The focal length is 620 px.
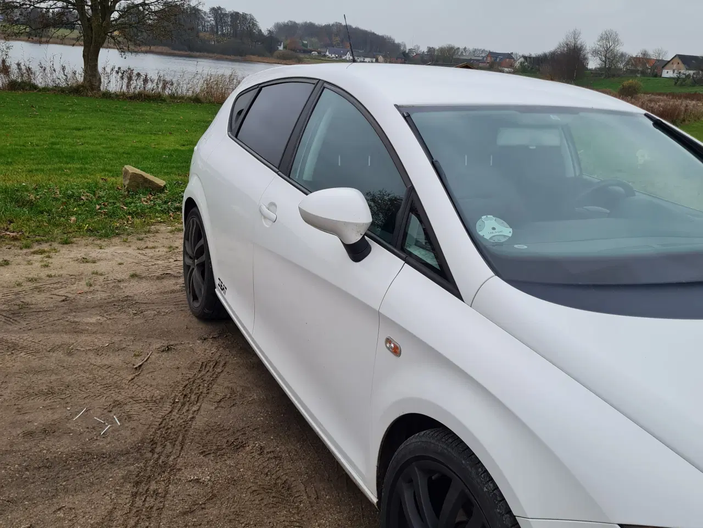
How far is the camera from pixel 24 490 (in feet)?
8.52

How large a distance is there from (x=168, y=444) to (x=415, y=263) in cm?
167

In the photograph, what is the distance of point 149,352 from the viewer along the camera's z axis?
3.88 metres

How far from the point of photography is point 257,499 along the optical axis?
8.55 ft

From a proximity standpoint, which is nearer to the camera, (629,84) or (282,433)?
(282,433)

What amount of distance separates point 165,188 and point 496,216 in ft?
23.5

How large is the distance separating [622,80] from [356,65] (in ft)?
128

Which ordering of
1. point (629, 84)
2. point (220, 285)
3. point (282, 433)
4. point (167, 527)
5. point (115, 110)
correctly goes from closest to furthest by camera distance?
point (167, 527), point (282, 433), point (220, 285), point (115, 110), point (629, 84)

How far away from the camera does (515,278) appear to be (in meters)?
1.77

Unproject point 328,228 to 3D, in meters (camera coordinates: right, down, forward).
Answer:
(-0.08, -0.12, 2.12)

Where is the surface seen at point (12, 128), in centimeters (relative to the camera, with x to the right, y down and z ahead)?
(-757, -302, 1380)

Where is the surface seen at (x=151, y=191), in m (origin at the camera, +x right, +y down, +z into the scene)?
(-2.66, -0.97, 8.24)

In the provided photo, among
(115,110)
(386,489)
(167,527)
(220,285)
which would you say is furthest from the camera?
(115,110)

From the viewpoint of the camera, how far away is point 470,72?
3154 millimetres

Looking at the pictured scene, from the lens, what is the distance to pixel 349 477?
9.12 feet

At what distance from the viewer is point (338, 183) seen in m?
2.62

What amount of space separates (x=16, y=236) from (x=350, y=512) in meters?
4.91

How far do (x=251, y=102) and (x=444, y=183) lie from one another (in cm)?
215

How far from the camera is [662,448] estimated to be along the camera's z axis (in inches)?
51.9

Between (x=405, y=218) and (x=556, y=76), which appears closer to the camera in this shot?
(x=405, y=218)

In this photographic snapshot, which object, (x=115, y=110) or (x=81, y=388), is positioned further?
(x=115, y=110)

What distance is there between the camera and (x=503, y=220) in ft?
6.78

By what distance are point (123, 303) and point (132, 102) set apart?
20018 millimetres
